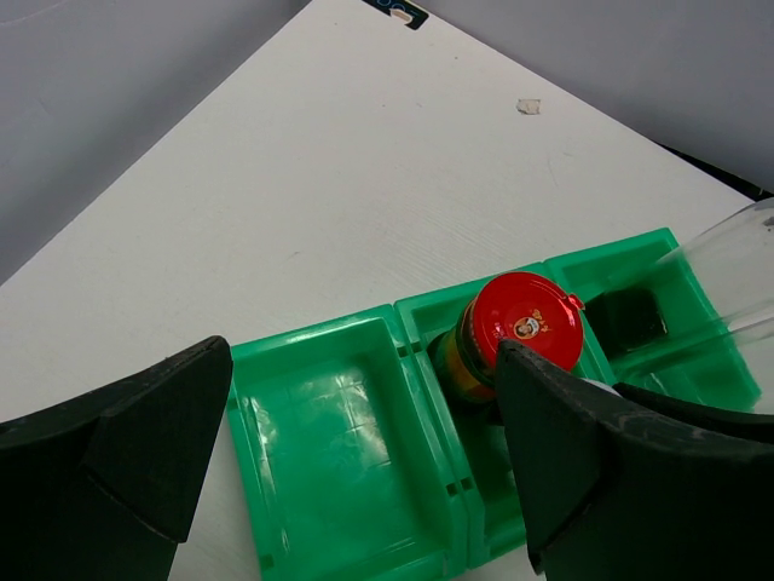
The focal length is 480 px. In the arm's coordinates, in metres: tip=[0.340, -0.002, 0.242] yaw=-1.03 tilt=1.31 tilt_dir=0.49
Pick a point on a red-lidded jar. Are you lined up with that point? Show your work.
Red-lidded jar: pixel (523, 308)
Where the gripper would land if it went straight down: (313, 439)
Offset right in the image ~ 0.104 m
Offset up in the image ~ 0.057 m
Image right, in the arm's axes = (cos(yaw), sin(yaw)) = (cos(-1.03), sin(-1.03)) = (0.515, -0.857)
Image up, in the arm's axes = (-sin(yaw), cos(yaw)) = (0.857, 0.515)
Move = offset right * image right + offset up * image up = 0.104 * (0.515, -0.857) + 0.057 * (0.857, 0.515) = (0.102, -0.060) m
Target = tip + move = (0.340, -0.002) + (0.102, -0.060) = (0.442, -0.062) m
Length of the move = sqrt(0.102**2 + (-0.060)**2) = 0.118 m
Lined up (within 0.02 m)? 0.118 >= 0.02, so no
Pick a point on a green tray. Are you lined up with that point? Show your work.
Green tray: pixel (371, 484)
Where the gripper would land if it went straight down: (313, 439)
Offset right in the image ~ 0.044 m
Offset up in the image ~ -0.031 m
Image right, in the arm's axes = (cos(yaw), sin(yaw)) = (cos(-1.03), sin(-1.03)) = (0.515, -0.857)
Image up, in the arm's axes = (-sin(yaw), cos(yaw)) = (0.857, 0.515)
Move = offset right * image right + offset up * image up = 0.044 * (0.515, -0.857) + (-0.031) * (0.857, 0.515) = (-0.004, -0.054) m
Target = tip + move = (0.340, -0.002) + (-0.004, -0.054) = (0.336, -0.056) m
Length of the move = sqrt((-0.004)**2 + (-0.054)**2) = 0.054 m
Lined up (within 0.02 m)? 0.054 >= 0.02, so no
